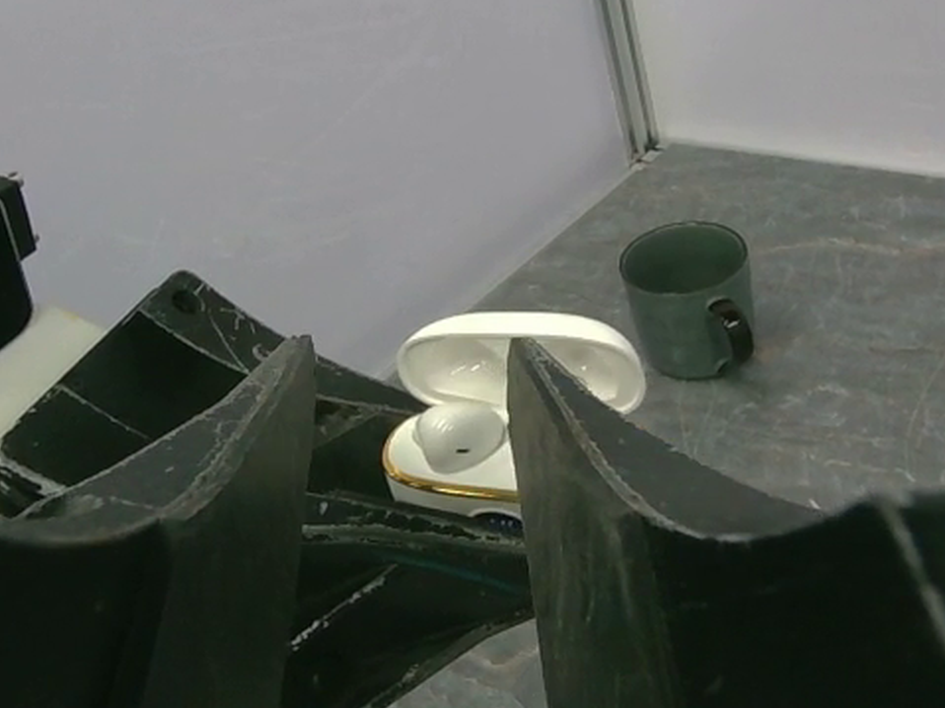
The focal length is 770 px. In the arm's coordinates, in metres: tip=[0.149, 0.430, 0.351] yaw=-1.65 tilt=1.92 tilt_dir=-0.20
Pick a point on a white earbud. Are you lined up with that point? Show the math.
White earbud: pixel (458, 434)
Spot straight below the gripper: (440, 422)
Offset right in the picture ≈ 0.003 m
Offset up in the picture ≈ -0.003 m
Picture right, in the arm's axes = (cos(yaw), sin(yaw)) = (cos(-1.65), sin(-1.65)) = (-0.079, -0.997)
Picture up, in the arm's axes = (-sin(yaw), cos(yaw)) = (0.997, -0.079)
Move = offset right · picture right + offset up · picture up = 0.003 · (-0.079, -0.997) + (-0.003) · (0.997, -0.079) = (-0.003, -0.003) m
Goal = tip + move = (0.149, 0.430) + (-0.003, -0.003) = (0.146, 0.427) m
Length of the move = √((-0.003)² + (-0.003)²) = 0.004 m
Lined up (within 0.02 m)? 0.004 < 0.02, so yes
